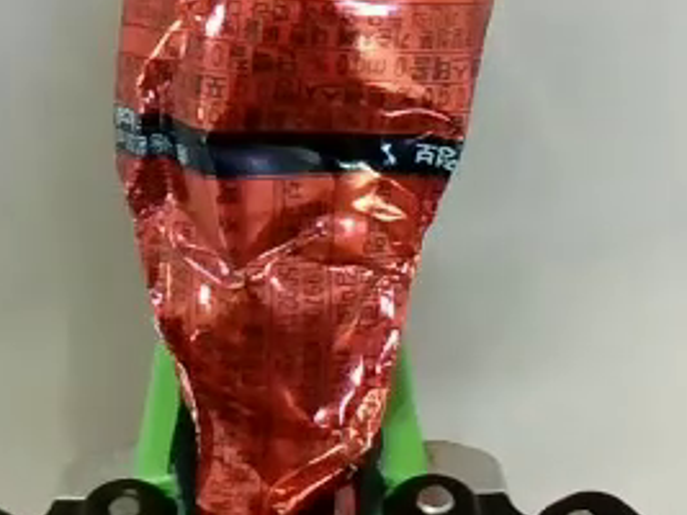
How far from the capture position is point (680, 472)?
0.682ft

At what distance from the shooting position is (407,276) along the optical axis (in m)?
0.124

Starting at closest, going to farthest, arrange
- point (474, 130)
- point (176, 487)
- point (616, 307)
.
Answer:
point (176, 487)
point (474, 130)
point (616, 307)

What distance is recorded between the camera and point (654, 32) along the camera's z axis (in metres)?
0.167

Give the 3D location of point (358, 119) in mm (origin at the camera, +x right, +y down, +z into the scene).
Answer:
(2, -17, 114)

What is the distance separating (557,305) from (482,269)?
19mm

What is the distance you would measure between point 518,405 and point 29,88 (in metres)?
0.114

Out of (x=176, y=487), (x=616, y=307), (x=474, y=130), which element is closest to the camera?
(x=176, y=487)

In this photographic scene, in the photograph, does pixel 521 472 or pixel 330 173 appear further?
pixel 521 472

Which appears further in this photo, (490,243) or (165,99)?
(490,243)

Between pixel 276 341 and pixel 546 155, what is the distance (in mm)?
76

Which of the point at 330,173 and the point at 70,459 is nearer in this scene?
the point at 330,173

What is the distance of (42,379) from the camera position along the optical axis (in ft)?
0.542

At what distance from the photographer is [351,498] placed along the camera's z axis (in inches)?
5.00

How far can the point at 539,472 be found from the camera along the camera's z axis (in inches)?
7.77

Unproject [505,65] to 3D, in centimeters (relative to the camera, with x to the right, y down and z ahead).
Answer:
(3.0, -3.4, 16.3)

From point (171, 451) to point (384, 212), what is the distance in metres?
0.041

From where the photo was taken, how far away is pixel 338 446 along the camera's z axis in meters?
0.122

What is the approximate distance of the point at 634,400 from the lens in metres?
0.196

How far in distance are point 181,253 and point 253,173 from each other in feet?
0.047

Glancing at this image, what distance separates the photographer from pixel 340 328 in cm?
12.0

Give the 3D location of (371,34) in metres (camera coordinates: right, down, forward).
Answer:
(0.004, -0.027, 0.112)

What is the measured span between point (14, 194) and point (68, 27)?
3.1cm
